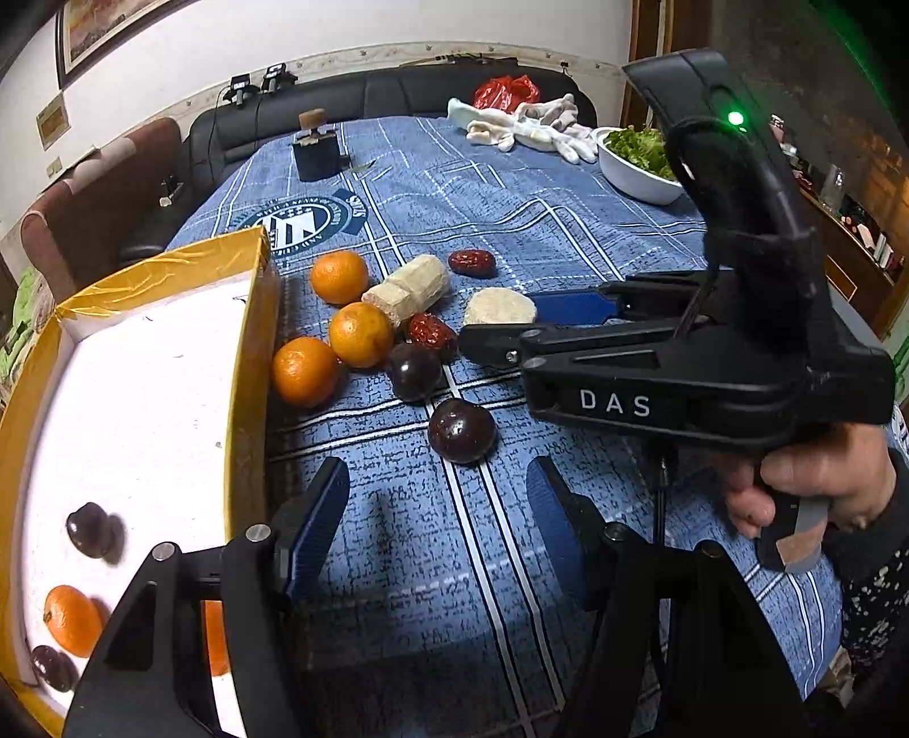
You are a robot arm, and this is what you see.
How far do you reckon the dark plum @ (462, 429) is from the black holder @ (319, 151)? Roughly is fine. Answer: 0.38 m
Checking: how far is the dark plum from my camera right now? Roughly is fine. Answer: 0.14 m
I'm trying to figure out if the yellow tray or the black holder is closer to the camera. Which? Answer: the yellow tray
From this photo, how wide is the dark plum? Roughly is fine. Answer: 0.03 m
